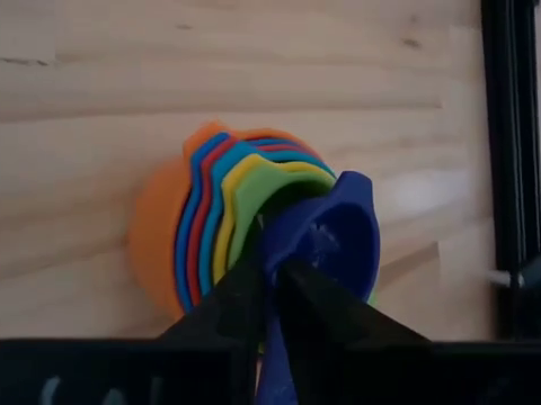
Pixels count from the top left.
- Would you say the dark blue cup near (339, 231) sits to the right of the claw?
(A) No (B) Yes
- (B)
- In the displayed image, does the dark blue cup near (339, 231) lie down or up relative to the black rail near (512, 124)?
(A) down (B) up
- (A)
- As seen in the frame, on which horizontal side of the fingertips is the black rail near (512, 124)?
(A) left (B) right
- (B)
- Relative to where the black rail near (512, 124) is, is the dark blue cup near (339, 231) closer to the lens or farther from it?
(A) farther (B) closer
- (B)
